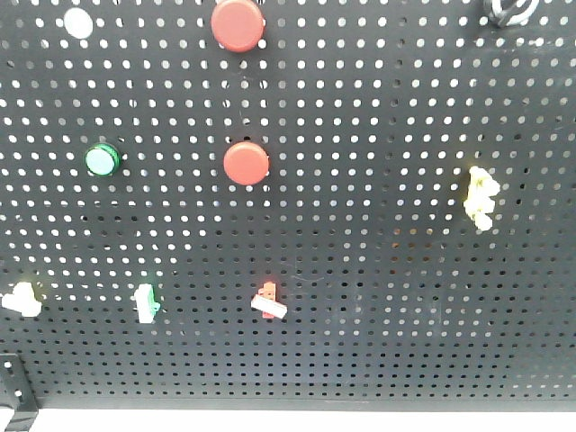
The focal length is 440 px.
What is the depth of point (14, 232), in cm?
43.4
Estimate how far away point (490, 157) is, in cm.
40.1
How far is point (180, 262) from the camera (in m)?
0.446
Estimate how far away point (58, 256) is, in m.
0.447
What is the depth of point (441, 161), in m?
0.402
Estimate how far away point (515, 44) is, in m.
0.358
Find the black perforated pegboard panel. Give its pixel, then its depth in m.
(364, 205), 0.418 m
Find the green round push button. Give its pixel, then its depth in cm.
(102, 159), 38.7 cm
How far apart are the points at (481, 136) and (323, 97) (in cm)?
14.5
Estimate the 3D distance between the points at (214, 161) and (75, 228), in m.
0.158
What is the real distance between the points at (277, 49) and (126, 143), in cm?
15.6
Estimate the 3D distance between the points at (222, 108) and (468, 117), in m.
0.212
